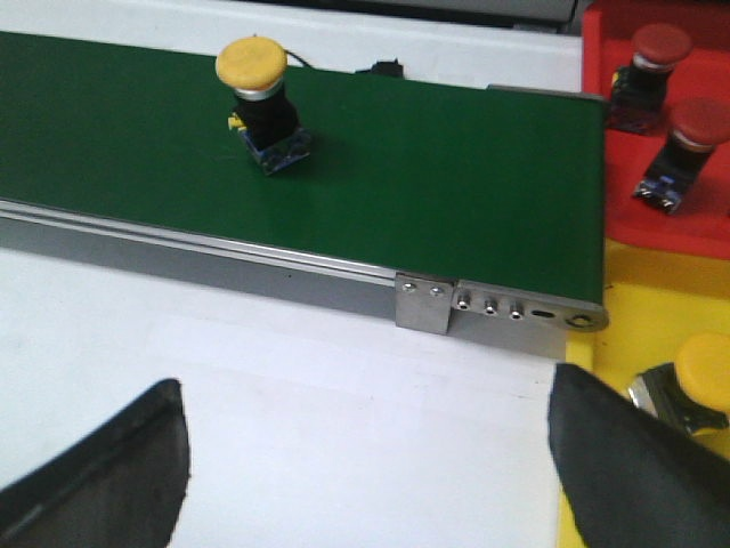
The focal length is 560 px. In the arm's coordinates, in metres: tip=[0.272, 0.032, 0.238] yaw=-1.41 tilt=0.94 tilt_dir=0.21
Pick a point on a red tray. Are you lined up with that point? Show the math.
Red tray: at (698, 231)
Where the gripper would land if lowered straight down: (402, 547)
Offset right in the image: about 0.210 m
Offset up in the image: about 0.190 m
Image right, in the arm's axes = (cos(yaw), sin(yaw)) = (cos(-1.41), sin(-1.41)) = (0.160, -0.987)
Image up, in the arm's axes = (-sin(yaw), cos(yaw)) = (0.987, 0.160)
Move = offset right * image right + offset up * image up = 0.210 * (0.160, -0.987) + 0.190 * (0.987, 0.160) = (0.221, -0.177) m
Goal = tip + move = (0.272, 0.032) + (0.221, -0.177) = (0.493, -0.145) m
Distance to move = sqrt(0.221^2 + (-0.177)^2) = 0.283 m
Lined up (within 0.02 m)? 0.283 >= 0.02, so no
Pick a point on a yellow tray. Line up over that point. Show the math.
Yellow tray: at (665, 297)
Where the gripper would land if lowered straight down: (402, 547)
Offset right in the image: about 0.176 m
Offset up in the image: about 0.142 m
Image right, in the arm's axes = (cos(yaw), sin(yaw)) = (cos(-1.41), sin(-1.41)) = (0.160, -0.987)
Image up, in the arm's axes = (-sin(yaw), cos(yaw)) = (0.987, 0.160)
Move = offset right * image right + offset up * image up = 0.176 * (0.160, -0.987) + 0.142 * (0.987, 0.160) = (0.168, -0.151) m
Goal = tip + move = (0.272, 0.032) + (0.168, -0.151) = (0.440, -0.119) m
Distance to move = sqrt(0.168^2 + (-0.151)^2) = 0.226 m
Already lined up (within 0.02 m)? 0.226 >= 0.02, so no
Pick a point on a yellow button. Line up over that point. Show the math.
Yellow button: at (703, 359)
Where the gripper would land if lowered straight down: (402, 547)
Offset right in the image: about 0.145 m
Offset up in the image: about 0.069 m
Image right, in the arm's axes = (cos(yaw), sin(yaw)) = (cos(-1.41), sin(-1.41)) = (0.160, -0.987)
Image up, in the arm's axes = (-sin(yaw), cos(yaw)) = (0.987, 0.160)
Move = offset right * image right + offset up * image up = 0.145 * (0.160, -0.987) + 0.069 * (0.987, 0.160) = (0.091, -0.132) m
Goal = tip + move = (0.272, 0.032) + (0.091, -0.132) = (0.363, -0.100) m
Distance to move = sqrt(0.091^2 + (-0.132)^2) = 0.160 m
Already lined up (within 0.02 m)? 0.160 >= 0.02, so no
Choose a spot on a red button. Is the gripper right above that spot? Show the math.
Red button: at (659, 42)
Where the gripper would land if lowered straight down: (402, 547)
Offset right in the image: about 0.187 m
Offset up in the image: about 0.291 m
Image right, in the arm's axes = (cos(yaw), sin(yaw)) = (cos(-1.41), sin(-1.41)) = (0.160, -0.987)
Image up, in the arm's axes = (-sin(yaw), cos(yaw)) = (0.987, 0.160)
Move = offset right * image right + offset up * image up = 0.187 * (0.160, -0.987) + 0.291 * (0.987, 0.160) = (0.317, -0.138) m
Goal = tip + move = (0.272, 0.032) + (0.317, -0.138) = (0.589, -0.106) m
Distance to move = sqrt(0.317^2 + (-0.138)^2) = 0.346 m
Lined up (within 0.02 m)? 0.346 >= 0.02, so no
